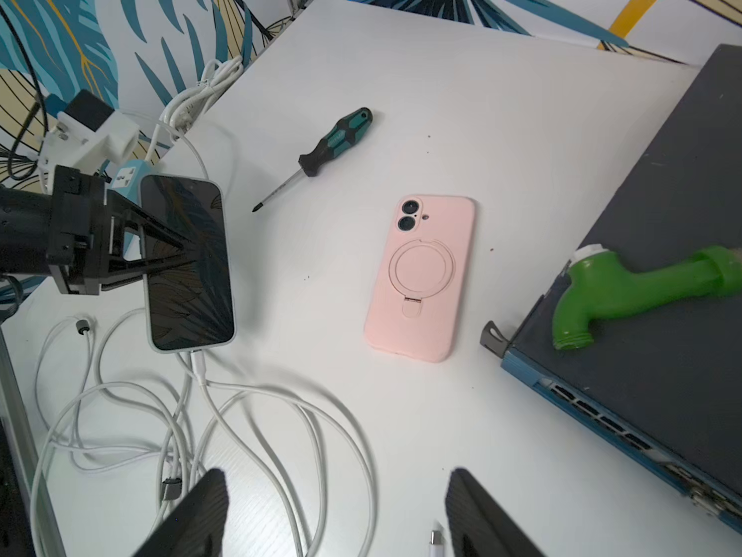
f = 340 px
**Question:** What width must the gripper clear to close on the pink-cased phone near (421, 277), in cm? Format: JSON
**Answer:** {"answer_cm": 8}

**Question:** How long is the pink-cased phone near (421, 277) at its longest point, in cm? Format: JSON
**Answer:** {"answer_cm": 15}

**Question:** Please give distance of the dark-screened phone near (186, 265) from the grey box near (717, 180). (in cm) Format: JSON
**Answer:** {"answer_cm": 41}

